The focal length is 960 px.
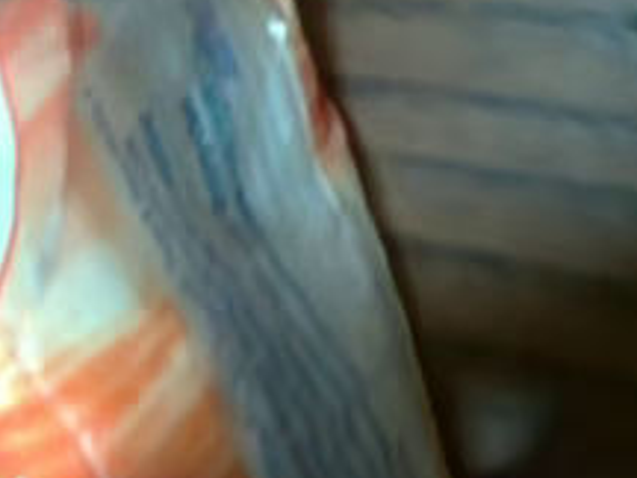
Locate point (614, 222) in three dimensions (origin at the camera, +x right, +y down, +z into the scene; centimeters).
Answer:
(2.5, -0.1, 8.0)

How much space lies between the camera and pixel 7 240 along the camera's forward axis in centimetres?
7.3

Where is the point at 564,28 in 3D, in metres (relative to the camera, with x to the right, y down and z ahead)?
(0.020, -0.017, 0.077)

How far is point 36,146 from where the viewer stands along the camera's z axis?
0.072 m

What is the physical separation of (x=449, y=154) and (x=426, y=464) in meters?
0.030

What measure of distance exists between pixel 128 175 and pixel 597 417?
4.7cm

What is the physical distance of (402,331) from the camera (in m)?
0.089

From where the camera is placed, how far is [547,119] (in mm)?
80

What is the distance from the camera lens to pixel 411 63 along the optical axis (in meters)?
0.083

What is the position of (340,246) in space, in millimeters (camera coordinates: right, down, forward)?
(2, 1, 85)

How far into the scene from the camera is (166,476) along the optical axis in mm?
76

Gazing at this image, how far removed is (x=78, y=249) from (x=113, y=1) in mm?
19

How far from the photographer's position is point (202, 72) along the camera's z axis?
77mm

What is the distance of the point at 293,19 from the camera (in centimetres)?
8.4

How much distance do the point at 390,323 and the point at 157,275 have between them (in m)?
0.025

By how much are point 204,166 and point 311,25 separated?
0.71 inches

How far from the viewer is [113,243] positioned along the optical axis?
0.073 metres

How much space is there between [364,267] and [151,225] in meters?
0.022

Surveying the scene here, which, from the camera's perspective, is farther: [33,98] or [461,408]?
[461,408]
